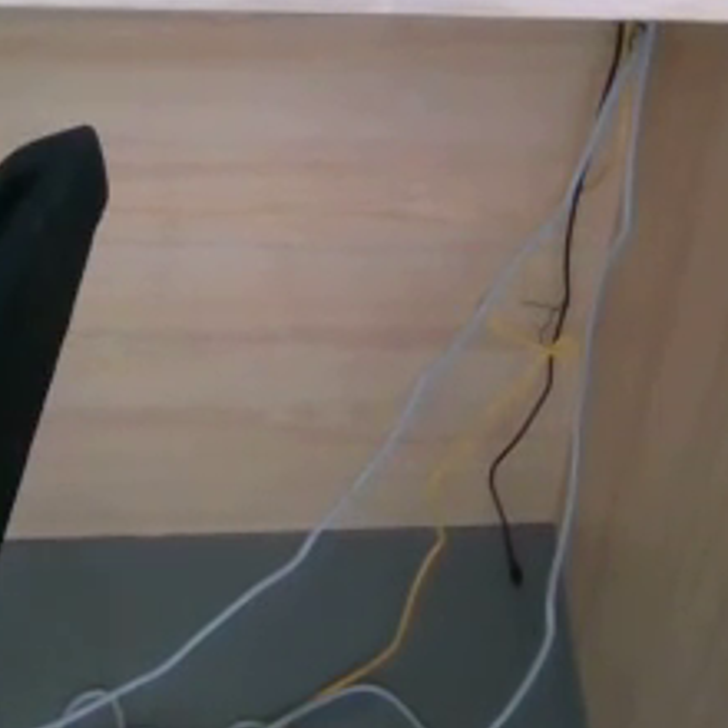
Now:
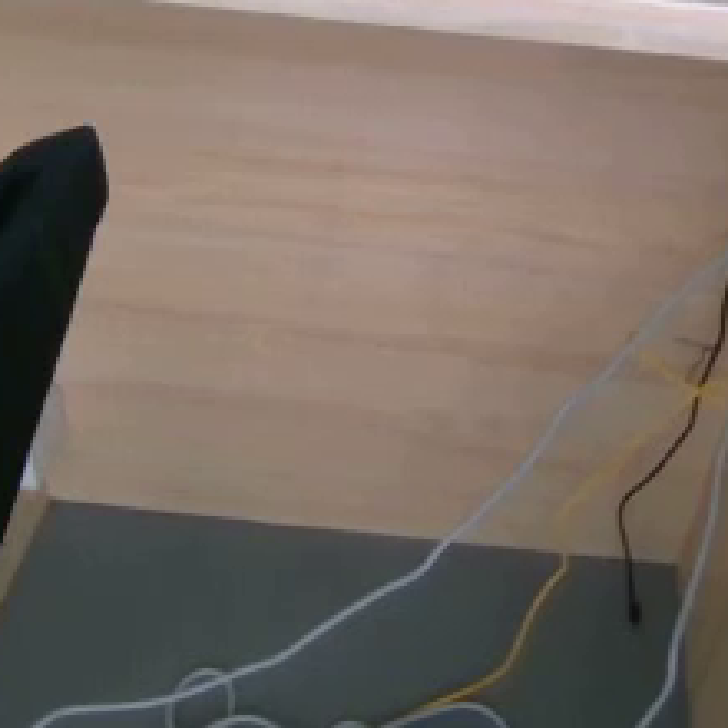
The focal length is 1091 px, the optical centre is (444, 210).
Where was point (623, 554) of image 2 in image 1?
[499, 519]
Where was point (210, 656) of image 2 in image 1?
[93, 678]
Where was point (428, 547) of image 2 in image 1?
[301, 538]
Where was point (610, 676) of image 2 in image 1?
[496, 639]
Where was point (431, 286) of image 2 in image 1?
[278, 276]
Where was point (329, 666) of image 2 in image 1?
[216, 669]
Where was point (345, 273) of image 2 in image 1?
[190, 272]
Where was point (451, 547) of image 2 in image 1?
[324, 535]
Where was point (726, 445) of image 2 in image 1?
[582, 400]
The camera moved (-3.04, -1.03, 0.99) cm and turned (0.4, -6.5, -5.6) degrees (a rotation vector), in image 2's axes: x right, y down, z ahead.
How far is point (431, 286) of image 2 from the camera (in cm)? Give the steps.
In image 1: (278, 276)
Lens distortion: small
With the camera's turn undone = (278, 276) rotated by (-0.4, 6.5, 5.6) degrees = (397, 273)
Shift in x = 397 - 431 = -34 px
Pixels from centre = 397 - 444 = -47 px
Depth = (focal length * move right - pixels from centre * move ahead) / shift = (1091 * (-3.04) - (-47) * 0.99) / (-34) = (-3316.64 - (-46.53)) / (-34) = -3270.11 / (-34) = 96.2 cm
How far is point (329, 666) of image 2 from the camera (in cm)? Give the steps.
In image 1: (216, 669)
Lens distortion: small
With the camera's turn undone = (216, 669) rotated by (-0.4, 6.5, 5.6) degrees = (299, 651)
Shift in x = 299 - 329 = -30 px
Pixels from centre = 299 - 444 = -145 px
Depth = (focal length * move right - pixels from centre * move ahead) / shift = (1091 * (-3.04) - (-145) * 0.99) / (-30) = (-3316.64 - (-143.55)) / (-30) = -3173.09 / (-30) = 105.8 cm
